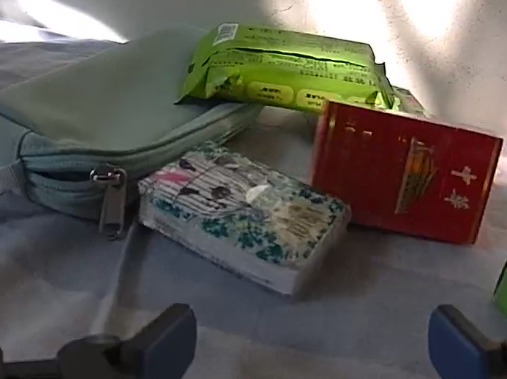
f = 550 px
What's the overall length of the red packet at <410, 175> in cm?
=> 8.6 cm
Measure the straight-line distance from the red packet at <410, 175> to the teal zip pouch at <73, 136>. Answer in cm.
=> 15.5 cm
